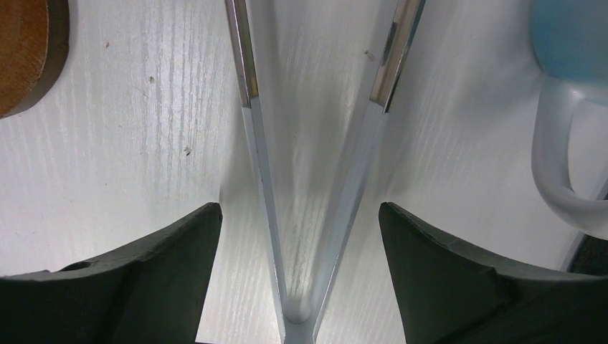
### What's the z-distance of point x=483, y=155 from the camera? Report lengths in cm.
About 15.0 cm

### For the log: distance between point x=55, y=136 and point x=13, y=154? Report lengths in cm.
About 2.3 cm

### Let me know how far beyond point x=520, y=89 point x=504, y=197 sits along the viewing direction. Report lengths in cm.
About 2.2 cm

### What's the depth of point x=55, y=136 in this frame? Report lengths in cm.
About 14.1 cm

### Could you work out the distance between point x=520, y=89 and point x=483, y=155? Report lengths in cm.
About 3.3 cm

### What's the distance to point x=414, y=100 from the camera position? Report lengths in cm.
About 13.8 cm

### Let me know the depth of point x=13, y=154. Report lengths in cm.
About 14.3 cm

